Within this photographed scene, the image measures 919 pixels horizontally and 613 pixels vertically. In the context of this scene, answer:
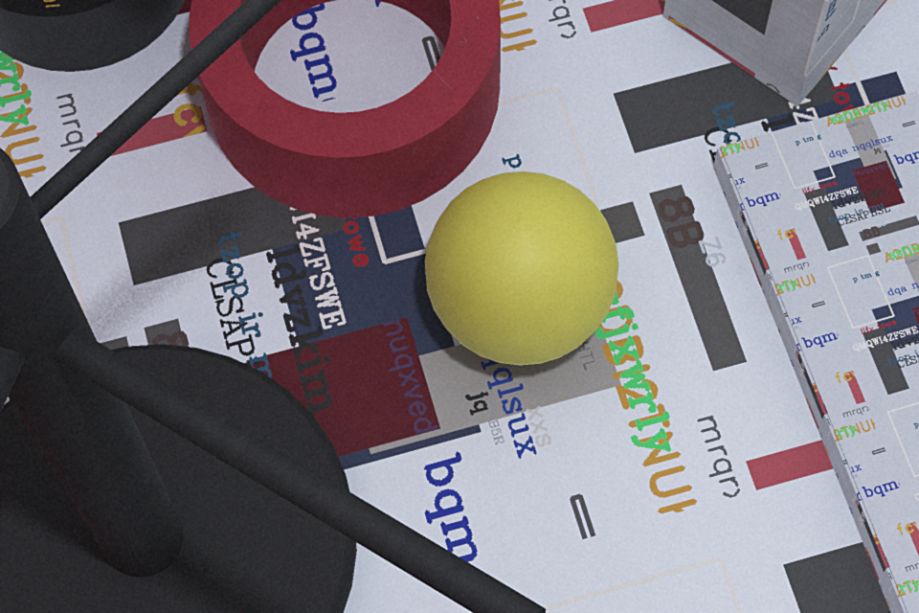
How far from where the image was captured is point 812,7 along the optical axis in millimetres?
709

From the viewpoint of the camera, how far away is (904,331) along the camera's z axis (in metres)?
0.715

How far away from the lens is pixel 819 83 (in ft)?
2.535

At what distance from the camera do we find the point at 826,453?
0.715m

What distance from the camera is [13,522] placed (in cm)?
69.5

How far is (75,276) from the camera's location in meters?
0.746

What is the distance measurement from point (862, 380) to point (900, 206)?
69mm

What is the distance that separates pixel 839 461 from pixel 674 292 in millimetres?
86

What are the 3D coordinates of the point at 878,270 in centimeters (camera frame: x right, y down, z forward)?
(14.8, -1.3, 72.4)

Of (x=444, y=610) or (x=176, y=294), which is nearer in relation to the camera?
(x=444, y=610)

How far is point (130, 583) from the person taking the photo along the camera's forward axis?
68.6 centimetres

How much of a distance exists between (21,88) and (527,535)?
25.8 cm

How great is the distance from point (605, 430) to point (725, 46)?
0.157m

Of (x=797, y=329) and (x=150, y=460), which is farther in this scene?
(x=797, y=329)

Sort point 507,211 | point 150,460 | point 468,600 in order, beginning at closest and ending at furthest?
point 468,600 < point 150,460 < point 507,211

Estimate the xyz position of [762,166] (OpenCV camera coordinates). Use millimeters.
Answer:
(109, -51, 741)

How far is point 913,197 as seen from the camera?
28.94 inches

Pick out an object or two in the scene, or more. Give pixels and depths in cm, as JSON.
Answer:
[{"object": "ball", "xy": [522, 267], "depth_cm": 67.4}]
